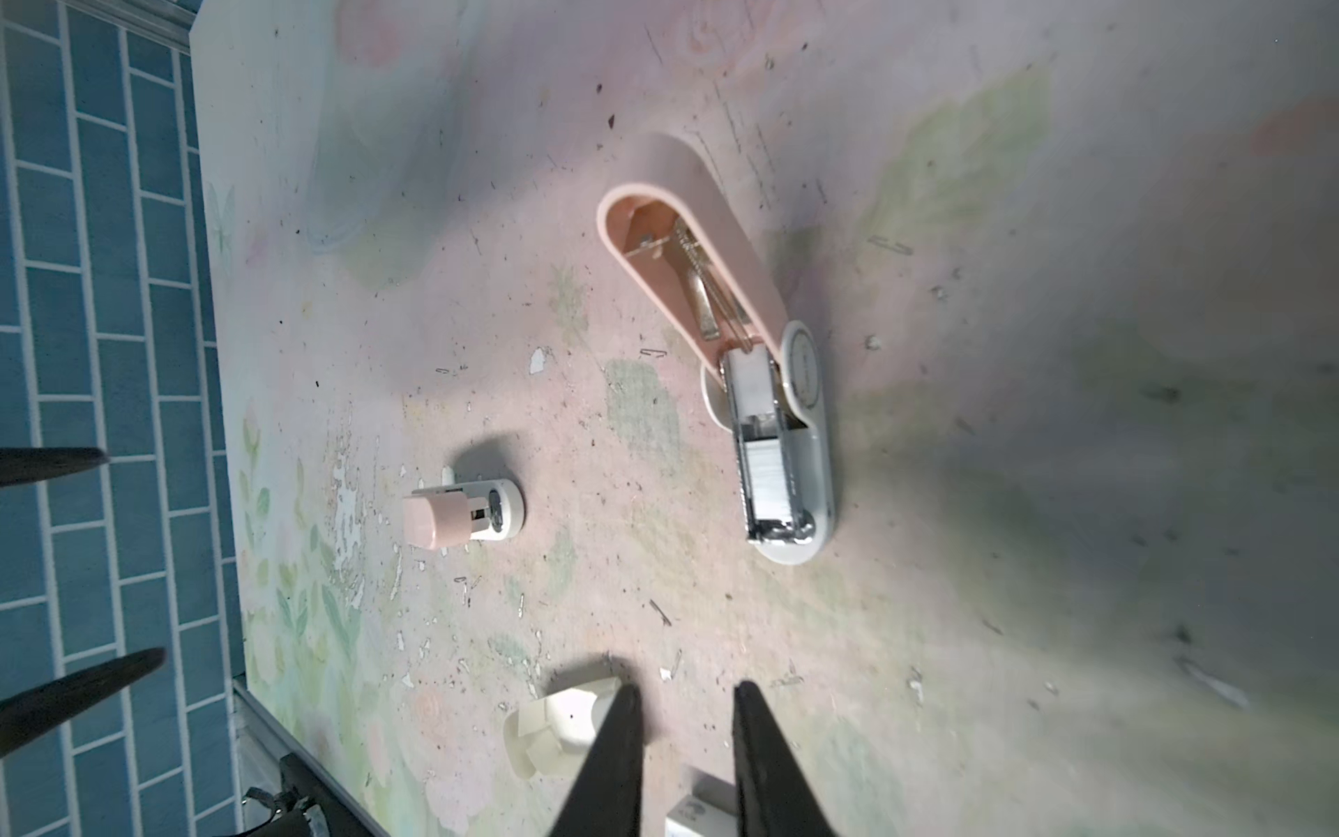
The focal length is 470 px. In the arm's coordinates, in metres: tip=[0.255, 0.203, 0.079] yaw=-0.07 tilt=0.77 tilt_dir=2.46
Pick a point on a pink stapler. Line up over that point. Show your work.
Pink stapler: at (671, 234)
Spot straight below the gripper: (809, 599)
Error right in the picture ~ -0.008 m
Error up in the picture ~ 0.092 m
Picture right, in the arm's axes = (cos(yaw), sin(yaw)) = (cos(-0.07), sin(-0.07)) = (0.998, -0.070)
Picture up, in the arm's axes = (-sin(yaw), cos(yaw)) = (0.070, 0.998)
Move = error right * picture right + error up * picture up = -0.008 * (0.998, -0.070) + 0.092 * (0.070, 0.998) = (-0.002, 0.092) m
Goal = tip + move = (0.255, 0.203) + (-0.002, 0.092) = (0.253, 0.295) m
Distance to move = sqrt((-0.002)**2 + 0.092**2) = 0.092 m
Lined up before moving (within 0.02 m)? 0.092 >= 0.02, so no
